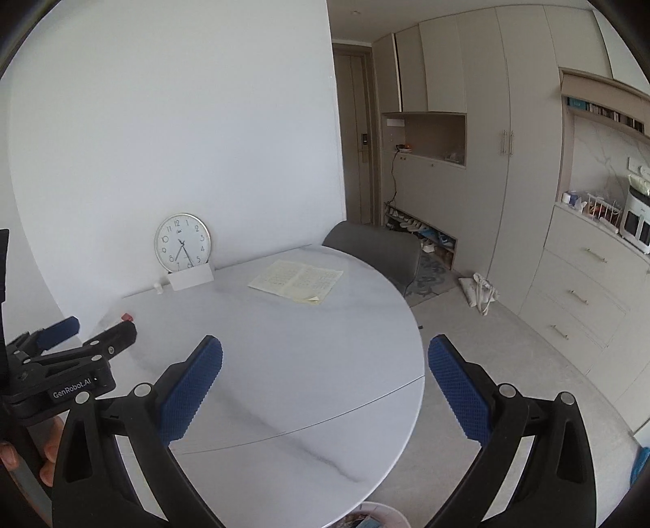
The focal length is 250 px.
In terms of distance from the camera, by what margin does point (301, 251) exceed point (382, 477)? 30.1in.
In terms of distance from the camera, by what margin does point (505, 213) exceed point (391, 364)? 32.5in.
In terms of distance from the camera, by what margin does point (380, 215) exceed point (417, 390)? 98.9in.
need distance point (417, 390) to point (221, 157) 38.5in.
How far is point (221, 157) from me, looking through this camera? 32.6in.
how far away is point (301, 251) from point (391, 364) 26.3in.
